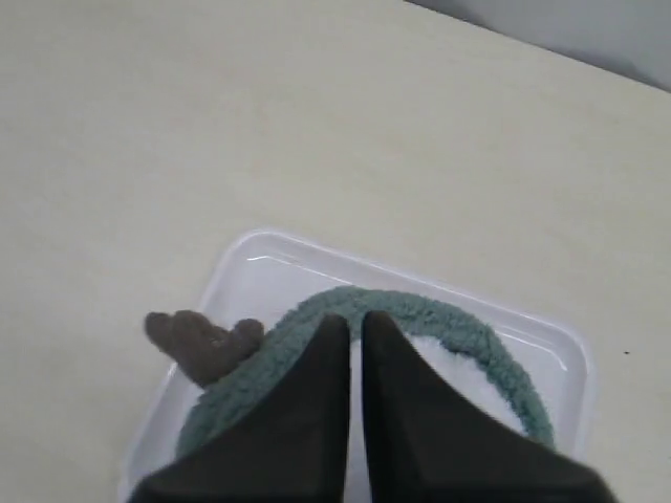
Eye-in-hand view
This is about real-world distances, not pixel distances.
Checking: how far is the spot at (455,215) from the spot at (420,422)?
335 mm

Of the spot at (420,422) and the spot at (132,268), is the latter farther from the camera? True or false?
true

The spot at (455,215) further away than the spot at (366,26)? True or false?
false

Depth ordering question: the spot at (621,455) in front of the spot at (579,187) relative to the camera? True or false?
true

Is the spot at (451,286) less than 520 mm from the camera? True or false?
true

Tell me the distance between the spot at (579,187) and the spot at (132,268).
343 mm

